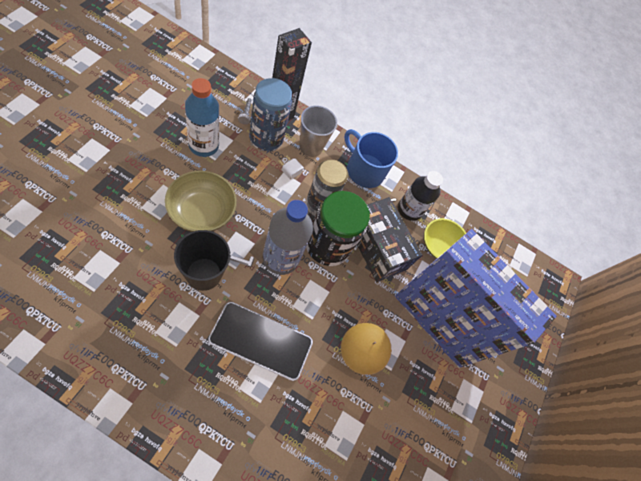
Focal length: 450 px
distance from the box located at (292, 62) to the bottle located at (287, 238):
0.322 metres
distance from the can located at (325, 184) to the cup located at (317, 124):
0.212 metres
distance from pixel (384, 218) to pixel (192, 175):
0.349 metres
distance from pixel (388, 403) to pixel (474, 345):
0.169 metres
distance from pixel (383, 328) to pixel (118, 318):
0.438 metres
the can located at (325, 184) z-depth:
0.739 metres
